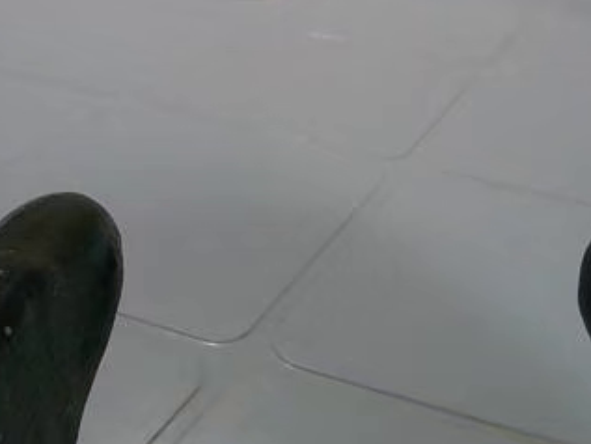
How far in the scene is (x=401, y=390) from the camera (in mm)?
173

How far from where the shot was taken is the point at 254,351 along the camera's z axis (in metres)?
0.18

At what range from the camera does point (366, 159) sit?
0.26 m

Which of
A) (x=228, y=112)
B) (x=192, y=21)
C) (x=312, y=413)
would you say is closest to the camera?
(x=312, y=413)

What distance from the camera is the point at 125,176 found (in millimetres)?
242

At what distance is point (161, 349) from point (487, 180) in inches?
5.18

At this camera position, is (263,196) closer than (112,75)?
Yes

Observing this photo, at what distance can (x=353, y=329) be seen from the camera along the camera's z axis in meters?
0.19

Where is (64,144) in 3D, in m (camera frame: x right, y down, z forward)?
(-0.079, -0.027, 0.257)

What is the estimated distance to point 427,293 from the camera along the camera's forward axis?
20.3 centimetres

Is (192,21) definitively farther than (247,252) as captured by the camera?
Yes

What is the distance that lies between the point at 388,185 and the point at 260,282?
0.224 ft

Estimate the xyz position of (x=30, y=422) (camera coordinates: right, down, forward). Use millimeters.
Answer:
(-25, 19, 74)

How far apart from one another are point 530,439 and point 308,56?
8.75 inches

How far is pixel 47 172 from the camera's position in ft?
0.79

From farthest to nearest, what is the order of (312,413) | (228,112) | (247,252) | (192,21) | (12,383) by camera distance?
(192,21) → (228,112) → (247,252) → (312,413) → (12,383)

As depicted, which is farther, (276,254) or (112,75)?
(112,75)

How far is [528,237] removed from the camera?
0.23 metres

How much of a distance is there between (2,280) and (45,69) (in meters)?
0.26

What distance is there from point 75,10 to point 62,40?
0.04 metres

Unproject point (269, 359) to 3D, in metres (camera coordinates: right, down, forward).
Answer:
(-0.006, 0.032, 0.178)

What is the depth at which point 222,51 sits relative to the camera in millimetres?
343

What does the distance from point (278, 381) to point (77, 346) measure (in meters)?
0.09
